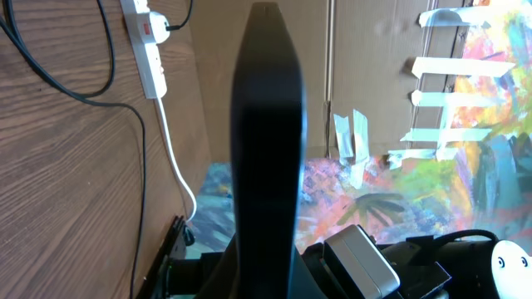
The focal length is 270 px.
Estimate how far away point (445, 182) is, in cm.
107.8
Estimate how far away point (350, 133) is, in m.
0.989
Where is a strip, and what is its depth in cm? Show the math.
Position in the image: (427, 65)
Edge pixels: (412, 67), (512, 67)
Apparent span = 512 - 412 = 100 px
True span ≈ 33.3 cm
Distance from the camera = focal length × true span / apparent span = 270 × 33.3 / 100 = 89.9 cm
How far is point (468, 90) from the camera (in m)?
0.921
